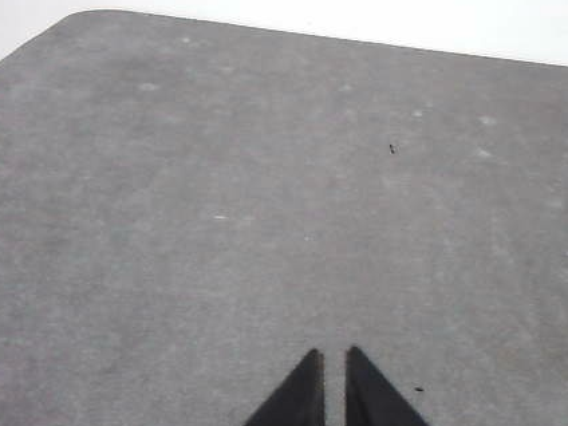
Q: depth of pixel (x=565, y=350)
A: 29.9 centimeters.
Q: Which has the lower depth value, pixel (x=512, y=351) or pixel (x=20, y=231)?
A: Pixel (x=512, y=351).
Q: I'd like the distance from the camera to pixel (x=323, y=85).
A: 58.3 centimeters.
